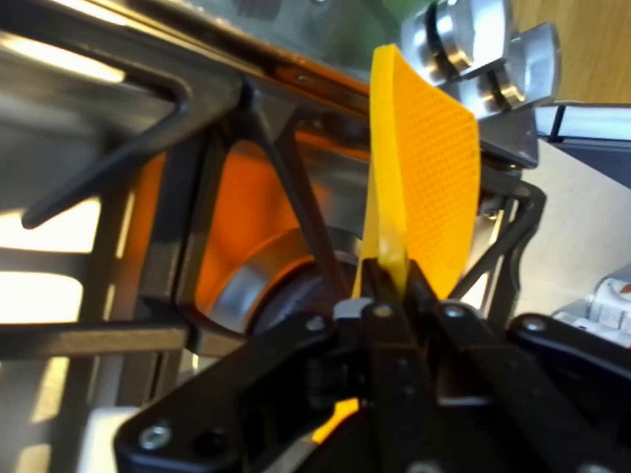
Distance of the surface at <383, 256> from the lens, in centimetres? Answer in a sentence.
The surface at <383, 256> is at a depth of 16.3 centimetres.
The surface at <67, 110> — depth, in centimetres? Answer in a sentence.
The surface at <67, 110> appears at a camera distance of 20.0 centimetres.
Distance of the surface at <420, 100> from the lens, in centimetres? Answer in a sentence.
From the viewpoint of this photo, the surface at <420, 100> is 19.3 centimetres away.
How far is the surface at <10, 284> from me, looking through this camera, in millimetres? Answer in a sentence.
Relative to the camera, the surface at <10, 284> sits at a depth of 203 millimetres.
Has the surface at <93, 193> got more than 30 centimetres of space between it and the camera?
No
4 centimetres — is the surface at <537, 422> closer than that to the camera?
No
